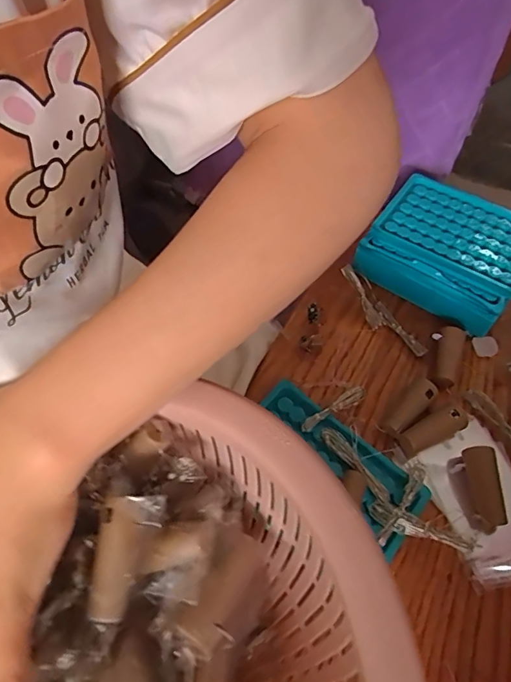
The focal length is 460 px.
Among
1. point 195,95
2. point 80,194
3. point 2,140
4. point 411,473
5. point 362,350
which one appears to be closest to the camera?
point 2,140

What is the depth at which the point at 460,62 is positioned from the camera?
380 millimetres

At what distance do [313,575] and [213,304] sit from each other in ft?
0.439

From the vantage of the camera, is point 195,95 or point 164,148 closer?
point 195,95

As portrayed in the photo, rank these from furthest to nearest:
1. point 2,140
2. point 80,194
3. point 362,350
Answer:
point 362,350 > point 80,194 > point 2,140

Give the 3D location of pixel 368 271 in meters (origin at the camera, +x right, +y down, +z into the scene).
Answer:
(0.108, -0.066, 0.432)

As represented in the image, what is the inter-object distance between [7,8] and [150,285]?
112 mm

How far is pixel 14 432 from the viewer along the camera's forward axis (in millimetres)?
191

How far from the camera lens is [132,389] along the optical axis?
19.3 cm

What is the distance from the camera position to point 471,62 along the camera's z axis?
374 millimetres

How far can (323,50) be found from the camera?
0.591 ft

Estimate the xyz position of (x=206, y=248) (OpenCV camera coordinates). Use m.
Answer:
(-0.022, -0.042, 0.206)

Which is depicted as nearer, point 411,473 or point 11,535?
point 11,535

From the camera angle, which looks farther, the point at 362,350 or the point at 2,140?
the point at 362,350

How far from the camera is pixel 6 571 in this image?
184 millimetres

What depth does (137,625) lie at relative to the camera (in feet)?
0.702

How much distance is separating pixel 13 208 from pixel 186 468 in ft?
0.470

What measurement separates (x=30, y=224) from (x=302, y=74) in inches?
5.29

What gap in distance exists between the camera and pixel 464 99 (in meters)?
0.400

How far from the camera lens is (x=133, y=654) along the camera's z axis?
20.7 centimetres

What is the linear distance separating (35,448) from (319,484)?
0.117 m

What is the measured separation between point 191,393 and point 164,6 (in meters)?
0.166

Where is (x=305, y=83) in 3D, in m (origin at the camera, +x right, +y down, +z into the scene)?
(0.020, -0.104, 0.182)
